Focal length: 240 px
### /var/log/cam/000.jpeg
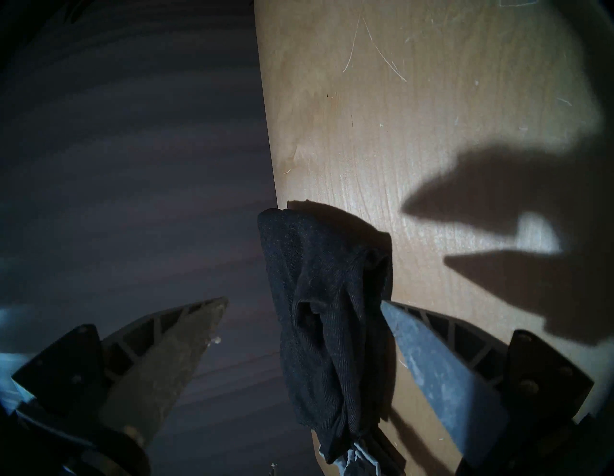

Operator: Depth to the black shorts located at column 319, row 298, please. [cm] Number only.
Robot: 18.5
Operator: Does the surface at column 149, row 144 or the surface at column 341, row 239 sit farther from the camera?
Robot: surface at column 149, row 144
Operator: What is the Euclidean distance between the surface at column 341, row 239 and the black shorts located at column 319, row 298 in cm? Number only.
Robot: 5.1
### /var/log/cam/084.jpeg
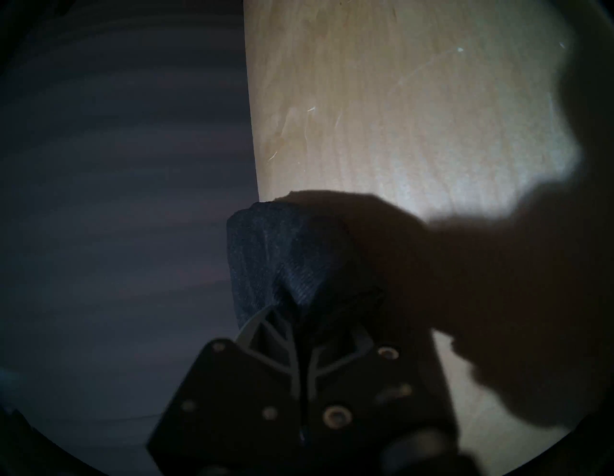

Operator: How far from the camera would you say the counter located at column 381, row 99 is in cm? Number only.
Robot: 10.6
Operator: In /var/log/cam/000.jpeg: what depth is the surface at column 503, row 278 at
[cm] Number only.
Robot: 10.5
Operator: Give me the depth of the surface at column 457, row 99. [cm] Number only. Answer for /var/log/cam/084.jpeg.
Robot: 7.3
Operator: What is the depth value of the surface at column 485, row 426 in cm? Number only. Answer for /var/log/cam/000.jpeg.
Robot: 4.5
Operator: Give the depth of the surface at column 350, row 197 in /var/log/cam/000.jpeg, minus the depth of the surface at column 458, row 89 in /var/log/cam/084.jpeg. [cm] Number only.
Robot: 15.0
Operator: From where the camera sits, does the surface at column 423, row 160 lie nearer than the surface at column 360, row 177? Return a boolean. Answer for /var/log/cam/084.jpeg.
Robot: True
